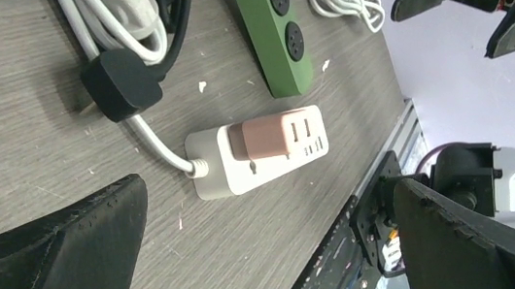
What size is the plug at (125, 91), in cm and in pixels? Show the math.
Physical span ≈ 3.4 cm
Opposite edges: (101, 54), (139, 112)
Apparent span = √((139 − 101)² + (112 − 54)²) = 69 px
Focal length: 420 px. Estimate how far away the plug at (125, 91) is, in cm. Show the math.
Distance = focal length × physical span / apparent span = 420 × 3.4 / 69 = 20.7 cm
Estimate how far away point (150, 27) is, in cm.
24.3
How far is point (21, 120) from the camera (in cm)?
20.7
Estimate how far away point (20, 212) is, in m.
0.20
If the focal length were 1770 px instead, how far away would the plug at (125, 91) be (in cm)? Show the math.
Distance = focal length × physical span / apparent span = 1770 × 3.4 / 69 = 87.2 cm
